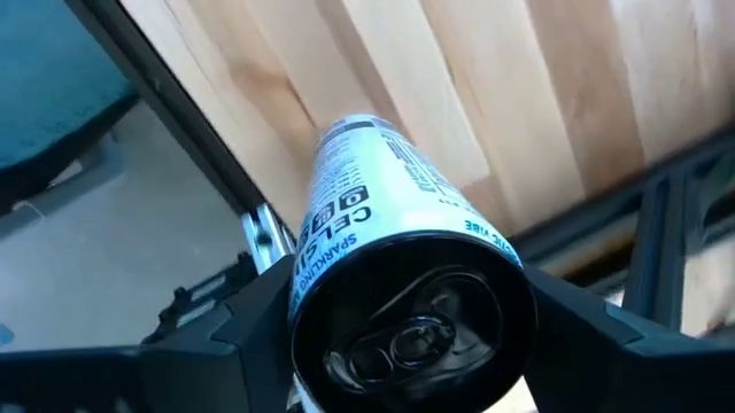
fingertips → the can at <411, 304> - 3.5 cm
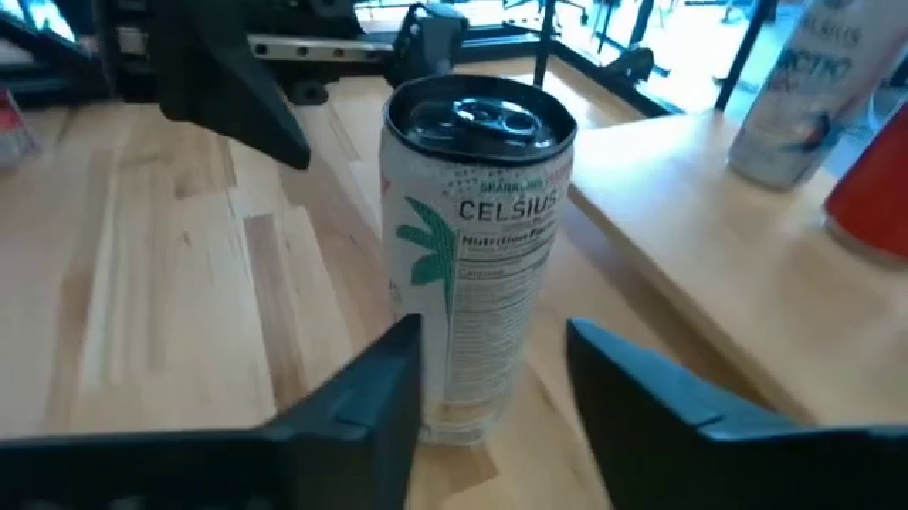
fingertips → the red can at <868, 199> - 26.6 cm
